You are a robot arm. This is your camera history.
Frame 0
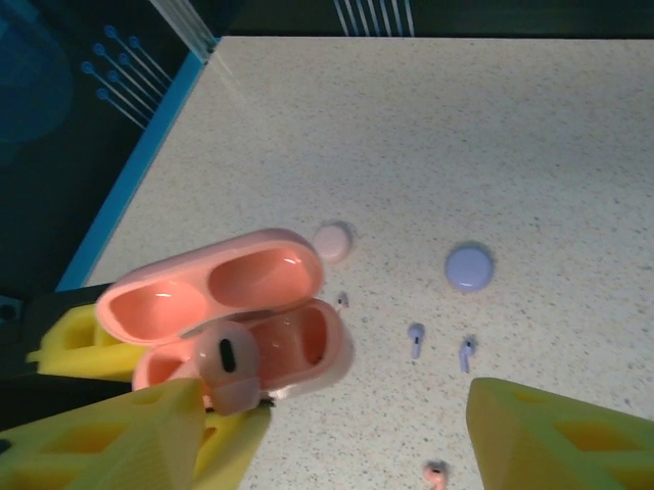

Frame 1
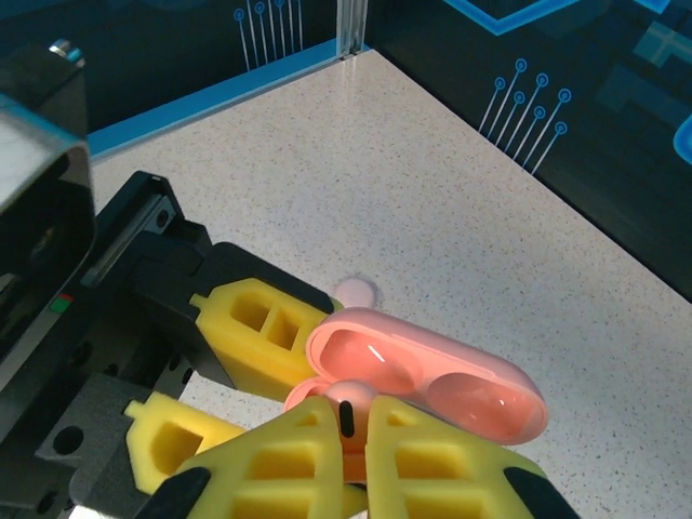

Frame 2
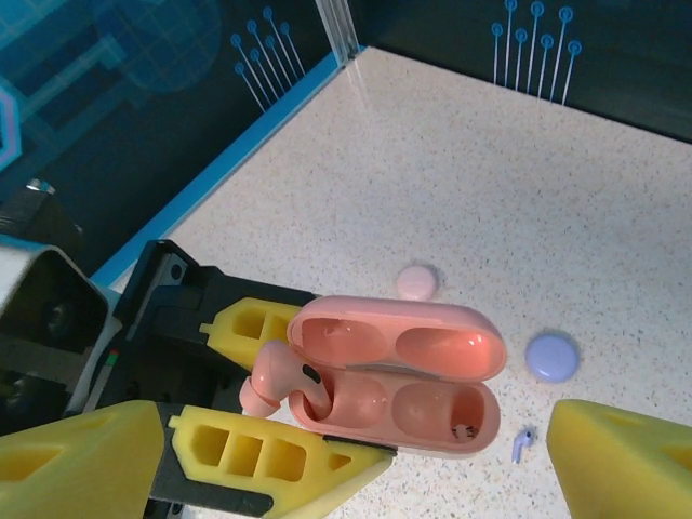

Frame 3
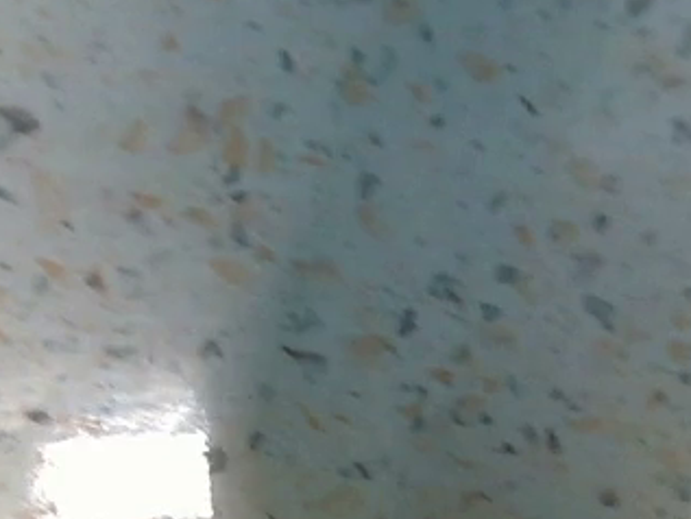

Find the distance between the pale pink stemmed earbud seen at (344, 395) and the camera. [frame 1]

Approximately 0.092m.

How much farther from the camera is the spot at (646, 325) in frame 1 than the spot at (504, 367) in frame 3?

0.430m.

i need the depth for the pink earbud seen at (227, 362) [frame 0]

Approximately 0.103m.

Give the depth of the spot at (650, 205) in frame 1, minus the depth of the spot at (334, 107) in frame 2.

-0.212m.

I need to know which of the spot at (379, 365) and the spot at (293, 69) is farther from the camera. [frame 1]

The spot at (293, 69).

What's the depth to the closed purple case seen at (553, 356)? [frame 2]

Approximately 0.420m.

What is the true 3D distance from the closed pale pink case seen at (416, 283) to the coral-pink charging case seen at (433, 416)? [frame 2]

Approximately 0.385m.

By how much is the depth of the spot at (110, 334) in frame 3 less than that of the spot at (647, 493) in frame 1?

0.331m.

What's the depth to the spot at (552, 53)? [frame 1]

Approximately 0.523m.

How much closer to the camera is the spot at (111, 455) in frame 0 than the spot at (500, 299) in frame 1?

0.460m.

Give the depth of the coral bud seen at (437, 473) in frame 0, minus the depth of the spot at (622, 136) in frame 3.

0.301m.

